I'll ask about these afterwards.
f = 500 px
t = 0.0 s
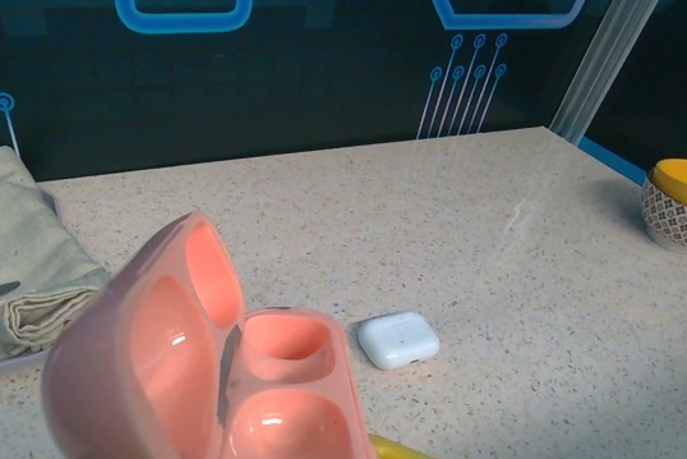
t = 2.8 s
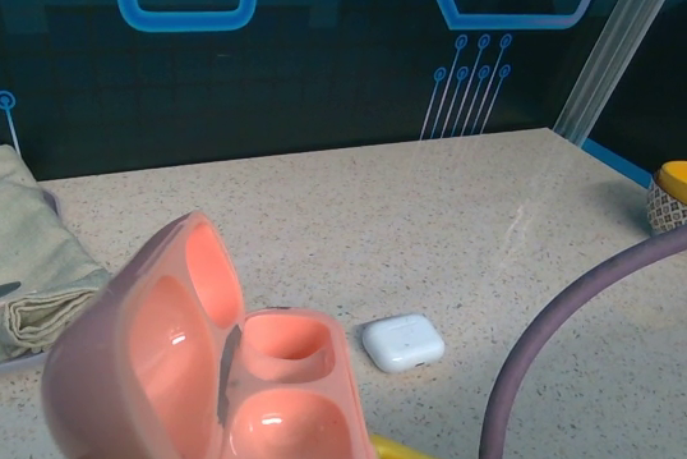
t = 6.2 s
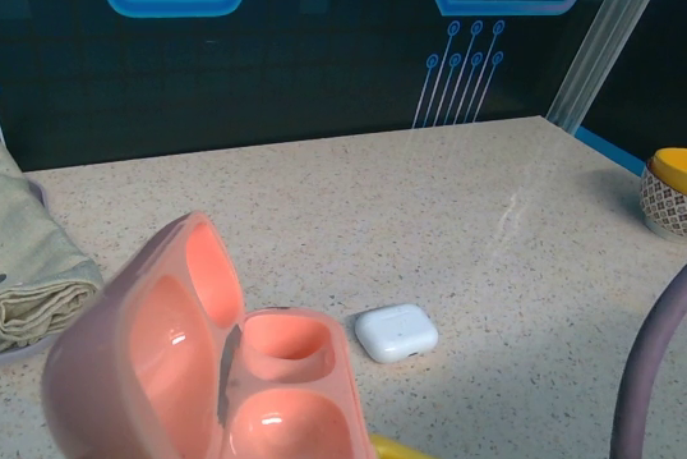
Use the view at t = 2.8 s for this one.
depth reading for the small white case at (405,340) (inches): 14.7
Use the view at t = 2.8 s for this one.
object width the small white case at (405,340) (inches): 2.3
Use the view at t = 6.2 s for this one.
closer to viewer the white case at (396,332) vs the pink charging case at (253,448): pink charging case
